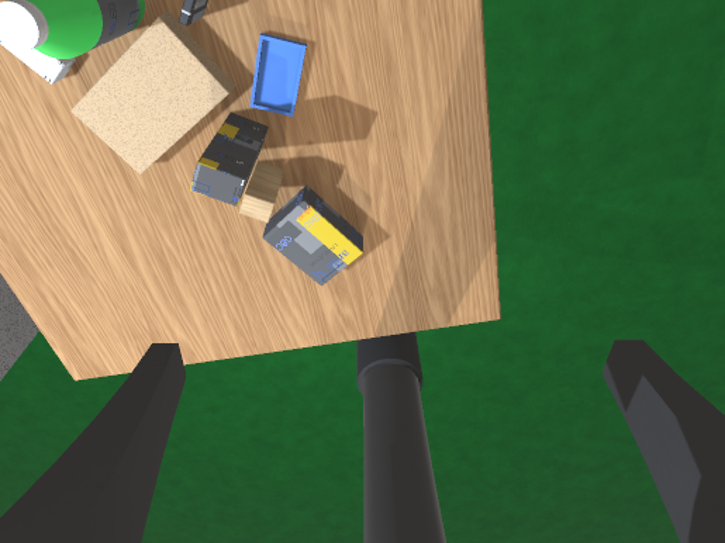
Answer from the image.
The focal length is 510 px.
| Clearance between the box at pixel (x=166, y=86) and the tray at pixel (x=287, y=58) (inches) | 0.7 |
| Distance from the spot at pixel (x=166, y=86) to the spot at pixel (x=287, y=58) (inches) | 4.6 |
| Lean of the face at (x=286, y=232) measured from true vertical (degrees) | 90 |
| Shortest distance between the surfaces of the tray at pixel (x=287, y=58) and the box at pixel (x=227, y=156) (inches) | 0.6 |
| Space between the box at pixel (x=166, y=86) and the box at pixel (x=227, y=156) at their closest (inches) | 0.6 |
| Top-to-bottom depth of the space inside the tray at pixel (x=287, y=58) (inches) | 0.3 |
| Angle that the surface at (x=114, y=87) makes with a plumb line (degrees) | 90 |
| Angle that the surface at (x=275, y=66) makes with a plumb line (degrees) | 90 |
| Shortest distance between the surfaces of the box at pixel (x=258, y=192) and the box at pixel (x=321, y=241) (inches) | 0.8 |
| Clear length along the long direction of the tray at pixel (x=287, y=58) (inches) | 2.4 |
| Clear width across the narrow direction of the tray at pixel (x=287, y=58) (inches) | 1.5 |
